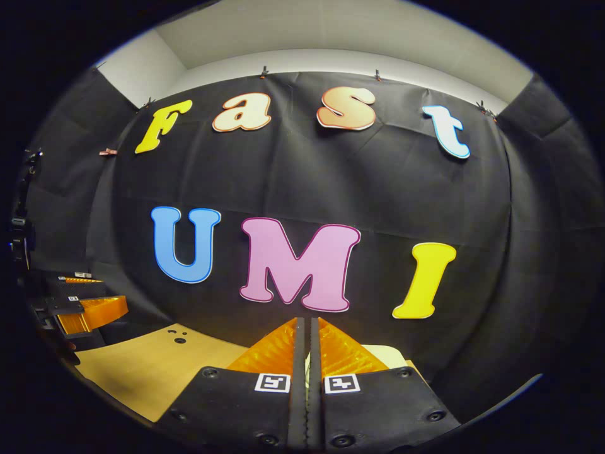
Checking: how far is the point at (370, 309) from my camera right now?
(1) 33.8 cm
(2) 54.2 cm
(2) 54.2 cm
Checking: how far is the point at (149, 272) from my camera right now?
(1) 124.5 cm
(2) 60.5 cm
(2) 60.5 cm
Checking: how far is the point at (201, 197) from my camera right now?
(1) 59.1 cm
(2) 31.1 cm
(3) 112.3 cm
(1) 59.1 cm
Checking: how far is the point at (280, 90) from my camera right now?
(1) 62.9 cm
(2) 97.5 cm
(1) 62.9 cm
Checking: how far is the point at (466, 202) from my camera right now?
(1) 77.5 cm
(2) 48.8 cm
(2) 48.8 cm
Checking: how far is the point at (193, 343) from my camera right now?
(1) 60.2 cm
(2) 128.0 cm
(1) 60.2 cm
